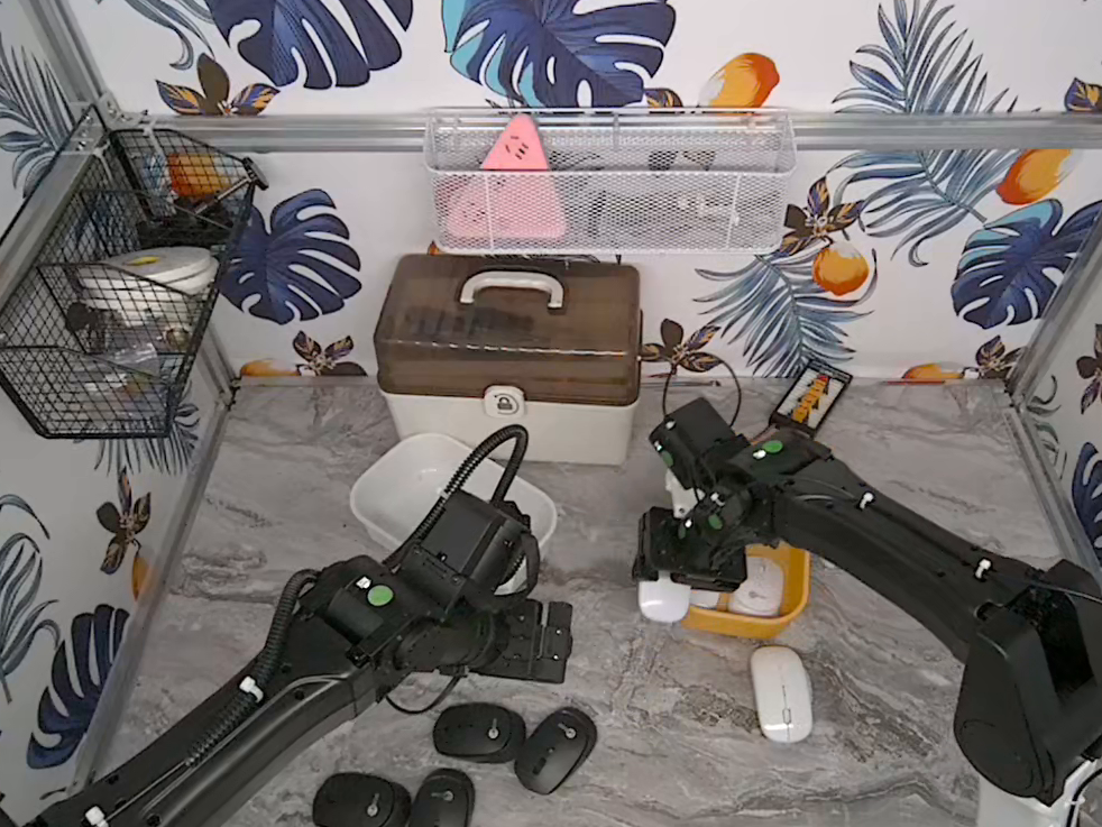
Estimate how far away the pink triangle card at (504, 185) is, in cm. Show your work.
Opposite edges: (504, 128), (504, 242)
True size: about 11.9 cm
Apparent size = 242 - 128 = 114 px
Focal length: about 840 px
Distance = focal length * true size / apparent size = 840 * 11.9 / 114 = 87.7 cm
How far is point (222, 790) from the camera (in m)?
0.453
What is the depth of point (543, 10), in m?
0.864
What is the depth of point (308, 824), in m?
0.844
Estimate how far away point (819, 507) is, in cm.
60.9
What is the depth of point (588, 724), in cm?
89.8
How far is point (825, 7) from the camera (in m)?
0.858
